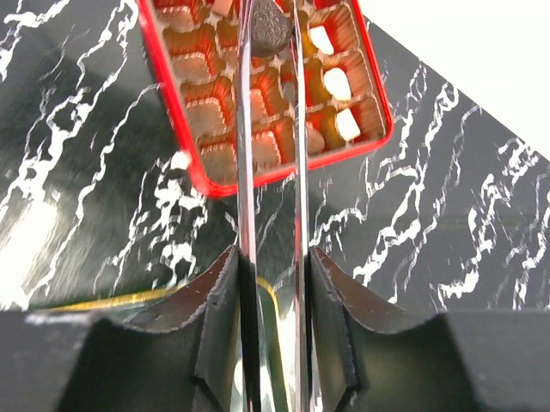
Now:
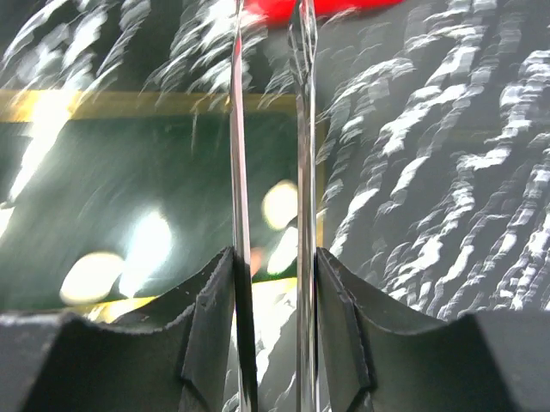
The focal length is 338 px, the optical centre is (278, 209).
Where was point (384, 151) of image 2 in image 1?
hidden
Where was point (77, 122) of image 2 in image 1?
hidden
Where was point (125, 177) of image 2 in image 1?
hidden
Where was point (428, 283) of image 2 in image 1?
out of view
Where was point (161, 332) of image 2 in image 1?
on the gripper
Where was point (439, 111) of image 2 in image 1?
[404, 249]
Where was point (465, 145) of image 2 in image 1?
[436, 277]
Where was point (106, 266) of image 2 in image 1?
out of view
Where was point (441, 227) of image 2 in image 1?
hidden
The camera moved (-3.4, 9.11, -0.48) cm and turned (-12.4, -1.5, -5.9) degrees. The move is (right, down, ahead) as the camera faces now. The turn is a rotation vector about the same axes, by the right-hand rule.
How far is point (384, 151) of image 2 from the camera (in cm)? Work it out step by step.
In image 1: hidden, so can't triangulate
Depth by eye ~ 37.2 cm
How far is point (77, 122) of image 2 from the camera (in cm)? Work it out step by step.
In image 1: hidden, so can't triangulate
Depth by eye ~ 27.9 cm
